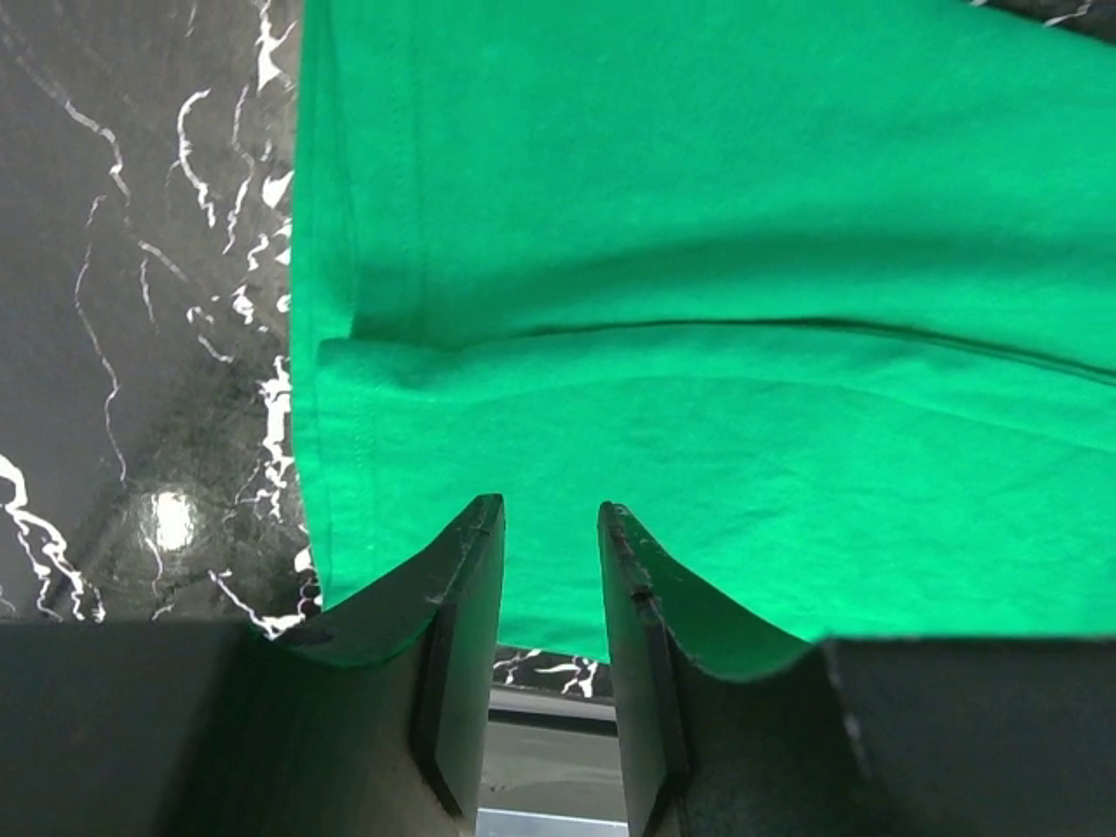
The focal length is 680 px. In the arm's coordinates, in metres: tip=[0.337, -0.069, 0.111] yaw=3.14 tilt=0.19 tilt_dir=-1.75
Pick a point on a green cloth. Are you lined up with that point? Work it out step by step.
Green cloth: pixel (754, 274)
Going straight down, the gripper lands at: (547, 345)
Offset right in the image ≈ 0.064 m
Offset up in the image ≈ 0.014 m
Image right, in the arm's axes = (cos(yaw), sin(yaw)) = (cos(3.14), sin(3.14)) = (-1.000, 0.002)
Image up, in the arm's axes = (-sin(yaw), cos(yaw)) = (-0.002, -1.000)
Move = offset right × image right + offset up × image up = 0.064 × (-1.000, 0.002) + 0.014 × (-0.002, -1.000) = (-0.064, -0.014) m
New position = tip + move = (0.337, -0.069) + (-0.064, -0.014) = (0.273, -0.083) m
Distance to move = √((-0.064)² + (-0.014)²) = 0.066 m
Lined up (within 0.02 m)? 0.066 ≥ 0.02, so no
